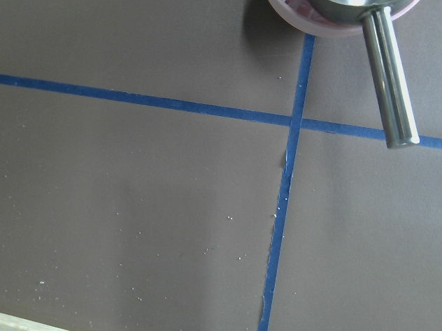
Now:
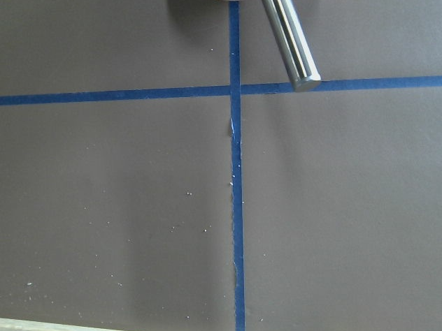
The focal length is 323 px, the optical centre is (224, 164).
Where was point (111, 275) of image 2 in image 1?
[132, 288]
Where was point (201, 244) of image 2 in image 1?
[232, 271]
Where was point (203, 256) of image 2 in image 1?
[232, 284]
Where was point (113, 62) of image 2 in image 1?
[177, 70]
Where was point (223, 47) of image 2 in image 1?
[291, 77]
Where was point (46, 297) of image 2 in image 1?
[58, 299]
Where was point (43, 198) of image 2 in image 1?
[74, 196]
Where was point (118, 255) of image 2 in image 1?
[143, 269]
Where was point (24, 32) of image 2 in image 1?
[88, 20]
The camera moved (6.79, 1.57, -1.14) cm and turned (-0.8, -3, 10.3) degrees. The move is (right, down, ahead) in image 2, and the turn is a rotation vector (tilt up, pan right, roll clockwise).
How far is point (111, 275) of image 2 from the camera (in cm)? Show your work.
Match in image 1: (132, 288)
Lens distortion: small
Corrected for the turn = (132, 288) rotated by (0.8, 3, -10.3) degrees = (173, 294)
Parallax in x = 173 − 111 = 62 px
Pixels from centre = 173 − 224 = -51 px
Depth = (focal length × move right − pixels from centre × move ahead) ÷ parallax = (323 × 6.79 − (-51) × (-1.14)) ÷ 62 = (2193.17 − 58.14) ÷ 62 = 2135.03 ÷ 62 = 34.4 cm
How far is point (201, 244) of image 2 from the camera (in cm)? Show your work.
Match in image 1: (232, 271)
Lens distortion: small
Corrected for the turn = (232, 271) rotated by (0.8, 3, -10.3) degrees = (267, 262)
Parallax in x = 267 − 201 = 66 px
Pixels from centre = 267 − 224 = 43 px
Depth = (focal length × move right − pixels from centre × move ahead) ÷ parallax = (323 × 6.79 − 43 × (-1.14)) ÷ 66 = (2193.17 − (-49.02)) ÷ 66 = 2242.19 ÷ 66 = 34.0 cm
